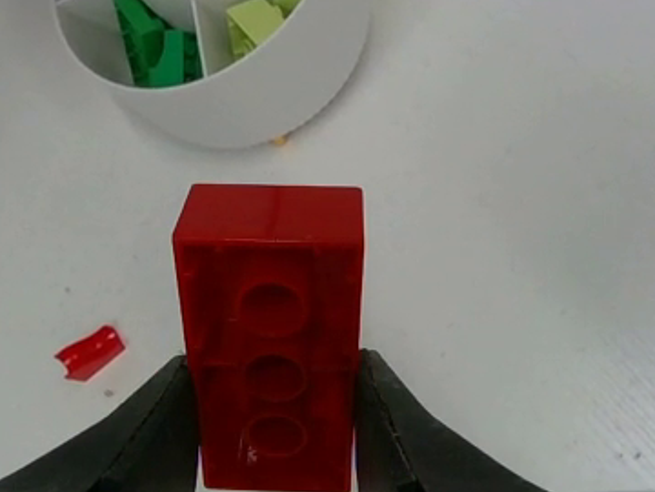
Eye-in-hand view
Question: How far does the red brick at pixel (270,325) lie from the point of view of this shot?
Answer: 0.128 meters.

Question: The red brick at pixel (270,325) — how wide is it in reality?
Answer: 0.031 meters.

